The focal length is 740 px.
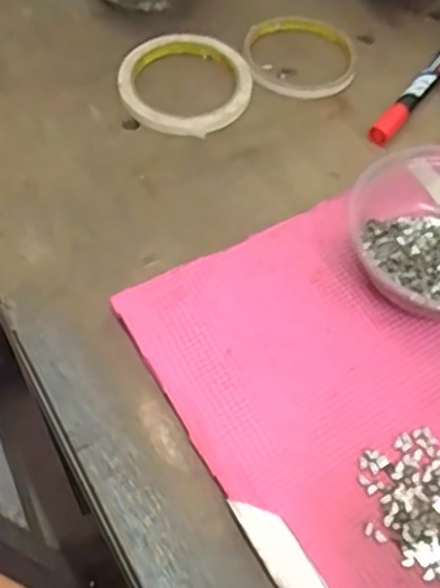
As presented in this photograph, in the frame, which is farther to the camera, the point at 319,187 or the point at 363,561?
the point at 319,187

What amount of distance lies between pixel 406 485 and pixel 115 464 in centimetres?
15.5

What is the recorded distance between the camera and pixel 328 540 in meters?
0.372

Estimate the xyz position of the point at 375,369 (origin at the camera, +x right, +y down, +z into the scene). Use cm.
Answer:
(8.9, 4.3, 42.6)

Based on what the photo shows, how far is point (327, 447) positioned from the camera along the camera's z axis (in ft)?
1.304

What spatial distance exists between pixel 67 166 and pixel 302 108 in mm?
178

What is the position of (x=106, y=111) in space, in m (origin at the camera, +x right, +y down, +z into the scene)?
(-0.083, -0.132, 0.539)

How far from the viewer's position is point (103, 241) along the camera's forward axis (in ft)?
1.560

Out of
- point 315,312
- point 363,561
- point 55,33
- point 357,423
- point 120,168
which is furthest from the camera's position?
point 55,33

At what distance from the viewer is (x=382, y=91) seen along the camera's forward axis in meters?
0.560

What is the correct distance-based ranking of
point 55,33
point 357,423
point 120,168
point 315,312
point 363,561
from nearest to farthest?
1. point 363,561
2. point 357,423
3. point 315,312
4. point 120,168
5. point 55,33

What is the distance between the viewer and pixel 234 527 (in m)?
0.386

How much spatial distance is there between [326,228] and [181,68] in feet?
0.610

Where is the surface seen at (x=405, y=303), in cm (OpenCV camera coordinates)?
(10.5, 0.5, 42.4)

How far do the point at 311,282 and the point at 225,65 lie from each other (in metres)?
0.205

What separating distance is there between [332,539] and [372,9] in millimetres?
447

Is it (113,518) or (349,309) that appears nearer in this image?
(113,518)

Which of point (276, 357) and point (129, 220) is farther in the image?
point (129, 220)

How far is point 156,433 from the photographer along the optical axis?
0.410 metres

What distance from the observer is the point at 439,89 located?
55.8 centimetres

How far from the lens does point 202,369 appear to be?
42.2 cm

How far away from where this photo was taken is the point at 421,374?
42.5cm
